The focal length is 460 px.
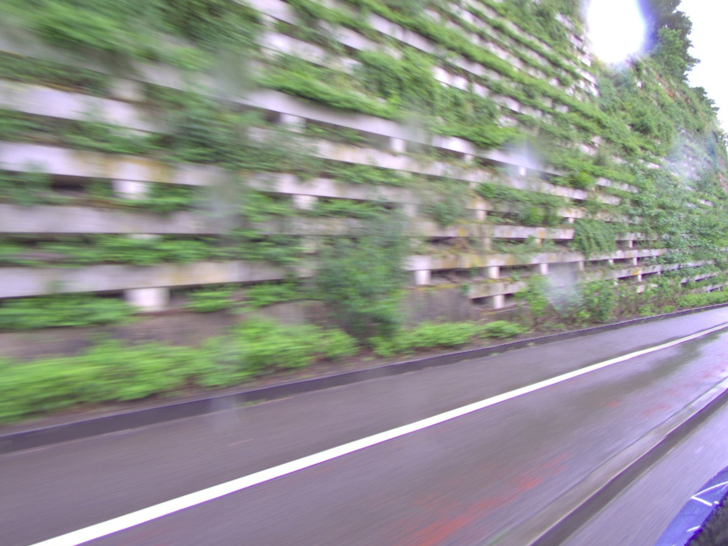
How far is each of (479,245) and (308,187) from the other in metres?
4.46

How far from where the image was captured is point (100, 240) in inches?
189

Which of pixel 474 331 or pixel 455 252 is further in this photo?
pixel 455 252

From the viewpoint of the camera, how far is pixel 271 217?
6.16m

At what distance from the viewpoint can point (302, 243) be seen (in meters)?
6.35

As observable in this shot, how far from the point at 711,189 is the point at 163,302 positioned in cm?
3566

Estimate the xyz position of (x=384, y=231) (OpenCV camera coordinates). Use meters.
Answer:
(0.30, -0.64, 7.33)

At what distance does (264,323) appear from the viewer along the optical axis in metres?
5.53

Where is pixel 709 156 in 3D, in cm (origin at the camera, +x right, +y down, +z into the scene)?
(2526, -827, 3549)

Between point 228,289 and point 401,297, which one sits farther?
point 401,297

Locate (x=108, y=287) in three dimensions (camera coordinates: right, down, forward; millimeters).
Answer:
(-2651, 142, 4637)

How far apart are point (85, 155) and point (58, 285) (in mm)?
1351

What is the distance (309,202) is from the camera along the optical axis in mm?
6662

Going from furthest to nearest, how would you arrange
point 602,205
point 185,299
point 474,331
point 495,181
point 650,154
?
1. point 650,154
2. point 602,205
3. point 495,181
4. point 474,331
5. point 185,299

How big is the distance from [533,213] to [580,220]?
3.06 meters

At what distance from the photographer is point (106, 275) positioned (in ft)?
15.0

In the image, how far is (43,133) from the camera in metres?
4.69

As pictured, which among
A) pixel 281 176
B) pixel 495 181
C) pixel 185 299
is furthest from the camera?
pixel 495 181

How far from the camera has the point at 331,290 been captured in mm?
6514

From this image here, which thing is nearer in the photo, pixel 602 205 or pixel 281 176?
pixel 281 176

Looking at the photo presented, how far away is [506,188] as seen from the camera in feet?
34.2

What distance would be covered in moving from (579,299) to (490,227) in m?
2.57

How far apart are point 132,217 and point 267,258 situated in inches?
65.9
